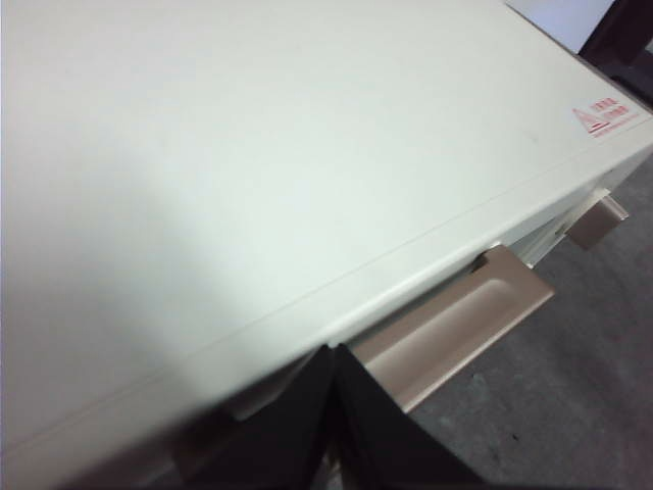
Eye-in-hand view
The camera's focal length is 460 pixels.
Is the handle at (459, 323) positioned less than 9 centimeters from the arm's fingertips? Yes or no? yes
